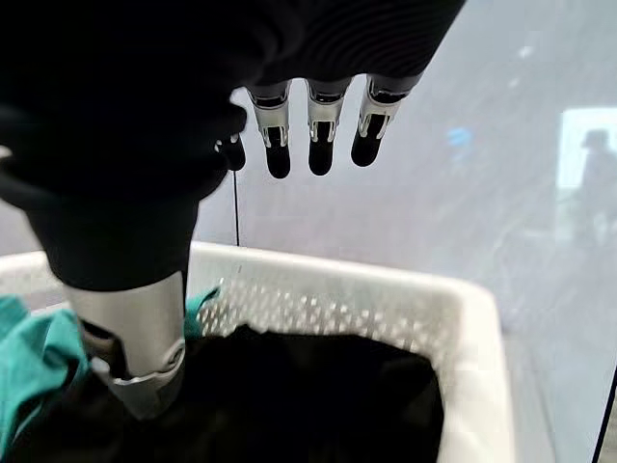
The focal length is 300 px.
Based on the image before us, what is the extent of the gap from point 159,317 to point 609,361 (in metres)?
0.550

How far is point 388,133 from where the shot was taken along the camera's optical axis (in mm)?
481

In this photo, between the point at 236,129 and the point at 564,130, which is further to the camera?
the point at 564,130

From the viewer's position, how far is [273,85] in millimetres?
114

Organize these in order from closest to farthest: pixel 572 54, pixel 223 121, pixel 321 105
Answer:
1. pixel 223 121
2. pixel 321 105
3. pixel 572 54

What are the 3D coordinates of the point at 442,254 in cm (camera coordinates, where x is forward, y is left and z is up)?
(46.3, -22.4, -1.4)

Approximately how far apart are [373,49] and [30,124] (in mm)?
76

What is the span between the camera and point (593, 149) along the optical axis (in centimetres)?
37.4

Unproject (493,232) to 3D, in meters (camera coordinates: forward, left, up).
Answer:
(0.431, -0.280, 0.017)

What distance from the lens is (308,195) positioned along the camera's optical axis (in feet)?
1.823

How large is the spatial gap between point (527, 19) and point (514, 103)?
103 mm

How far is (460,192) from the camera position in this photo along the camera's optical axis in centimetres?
44.5

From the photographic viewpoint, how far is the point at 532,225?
410mm

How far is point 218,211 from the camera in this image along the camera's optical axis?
2.156ft

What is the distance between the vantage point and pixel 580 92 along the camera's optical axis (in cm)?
37.4

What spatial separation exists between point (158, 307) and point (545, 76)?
1.728ft

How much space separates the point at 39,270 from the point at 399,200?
461 mm

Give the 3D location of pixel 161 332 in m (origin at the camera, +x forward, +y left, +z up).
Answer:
(0.073, 0.032, -0.021)

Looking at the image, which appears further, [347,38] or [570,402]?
[570,402]

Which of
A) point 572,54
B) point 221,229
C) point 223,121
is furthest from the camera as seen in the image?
point 221,229

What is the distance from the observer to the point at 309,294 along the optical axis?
318mm

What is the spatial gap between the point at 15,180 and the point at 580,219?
53.0 centimetres

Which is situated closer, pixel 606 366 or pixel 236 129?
pixel 236 129
